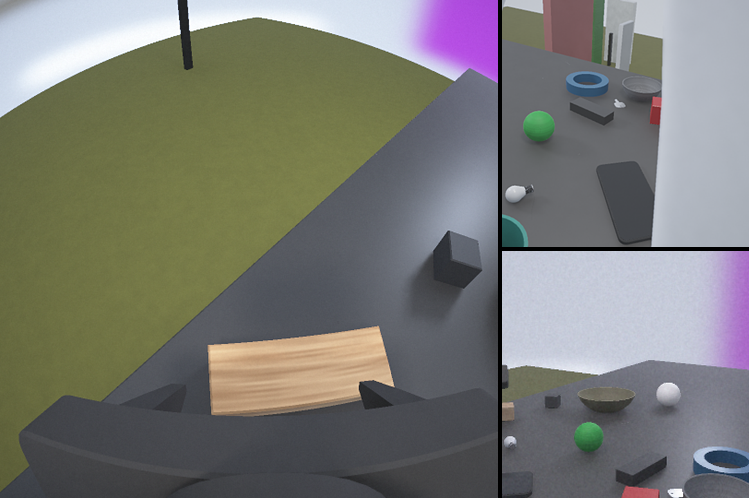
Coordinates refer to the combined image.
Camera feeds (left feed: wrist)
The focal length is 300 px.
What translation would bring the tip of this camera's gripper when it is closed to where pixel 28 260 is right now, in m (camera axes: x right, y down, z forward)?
(-1.227, -0.004, 1.234)

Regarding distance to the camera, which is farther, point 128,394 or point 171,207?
point 171,207

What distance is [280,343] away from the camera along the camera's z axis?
0.570 feet

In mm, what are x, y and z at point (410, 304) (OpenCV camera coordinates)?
(133, 46, 222)

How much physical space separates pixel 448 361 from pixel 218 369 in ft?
0.578

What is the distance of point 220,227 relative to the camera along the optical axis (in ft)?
4.811

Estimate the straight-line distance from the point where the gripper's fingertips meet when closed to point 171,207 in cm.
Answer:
150.6

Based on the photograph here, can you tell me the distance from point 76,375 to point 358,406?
1230 mm

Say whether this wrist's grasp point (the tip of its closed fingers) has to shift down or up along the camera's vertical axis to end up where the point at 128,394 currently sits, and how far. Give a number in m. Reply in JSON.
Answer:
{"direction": "down", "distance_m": 0.035}

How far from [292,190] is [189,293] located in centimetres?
78.7

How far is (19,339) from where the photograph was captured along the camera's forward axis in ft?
3.622

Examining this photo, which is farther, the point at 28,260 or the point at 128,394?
the point at 28,260

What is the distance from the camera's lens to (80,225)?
149.9cm

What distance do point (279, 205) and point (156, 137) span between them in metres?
1.063

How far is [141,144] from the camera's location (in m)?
1.919

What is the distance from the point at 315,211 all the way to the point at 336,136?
1893mm

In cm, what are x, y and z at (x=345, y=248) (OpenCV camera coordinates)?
(8.4, 0.0, 25.6)

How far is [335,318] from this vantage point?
219 millimetres

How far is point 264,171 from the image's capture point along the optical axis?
1.711 m

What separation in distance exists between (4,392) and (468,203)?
1.682 meters

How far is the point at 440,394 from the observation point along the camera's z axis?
176 millimetres

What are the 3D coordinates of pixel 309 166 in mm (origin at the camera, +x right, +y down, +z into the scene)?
(358, -494, 1736)

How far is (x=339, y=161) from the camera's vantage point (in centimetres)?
177.4
